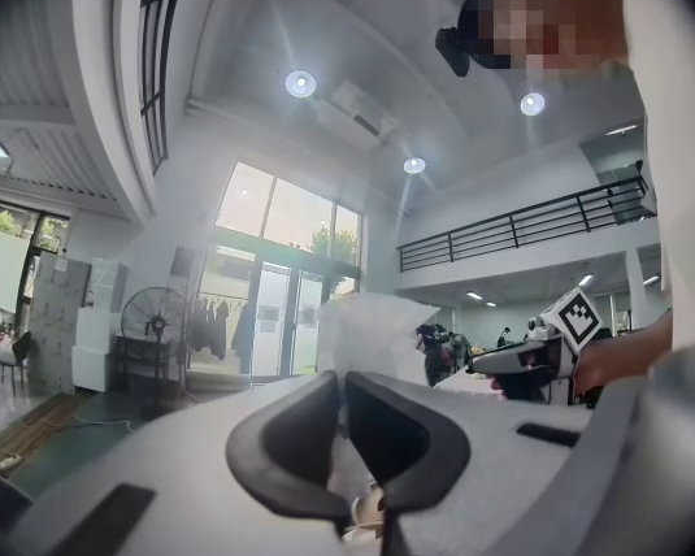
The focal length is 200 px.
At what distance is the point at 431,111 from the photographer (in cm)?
325.7

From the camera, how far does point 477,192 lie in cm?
415.3

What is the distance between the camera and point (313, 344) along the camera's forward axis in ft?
13.063

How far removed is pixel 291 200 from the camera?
4113 mm

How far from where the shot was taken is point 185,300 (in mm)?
2249

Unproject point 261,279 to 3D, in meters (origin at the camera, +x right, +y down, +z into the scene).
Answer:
(-1.614, 0.037, 3.488)

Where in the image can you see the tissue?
[374, 333]

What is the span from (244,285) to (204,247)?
0.961 m

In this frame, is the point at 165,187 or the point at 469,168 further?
the point at 469,168

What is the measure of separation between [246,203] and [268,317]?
2270mm

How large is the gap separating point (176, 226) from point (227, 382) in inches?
101.95

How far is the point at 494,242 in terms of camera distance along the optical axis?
3.669m

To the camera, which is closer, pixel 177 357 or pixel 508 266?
pixel 177 357

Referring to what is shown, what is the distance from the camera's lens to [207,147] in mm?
2723

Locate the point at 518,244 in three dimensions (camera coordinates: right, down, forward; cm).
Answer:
(348.5, -66.8, 324.2)

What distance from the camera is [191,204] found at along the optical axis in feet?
8.301

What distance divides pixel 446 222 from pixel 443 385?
4.281m

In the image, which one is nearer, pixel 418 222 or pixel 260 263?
pixel 260 263
